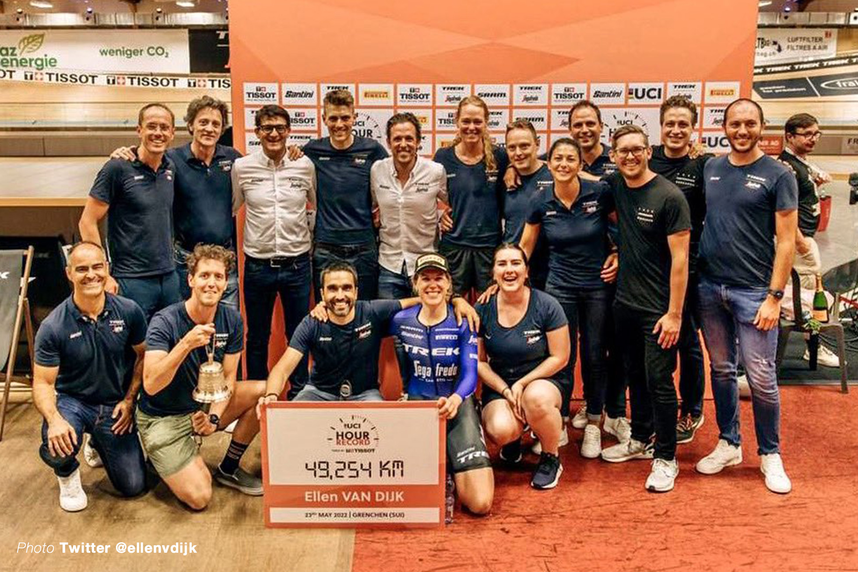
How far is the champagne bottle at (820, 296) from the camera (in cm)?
471.1
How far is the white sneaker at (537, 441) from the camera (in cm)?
379.5
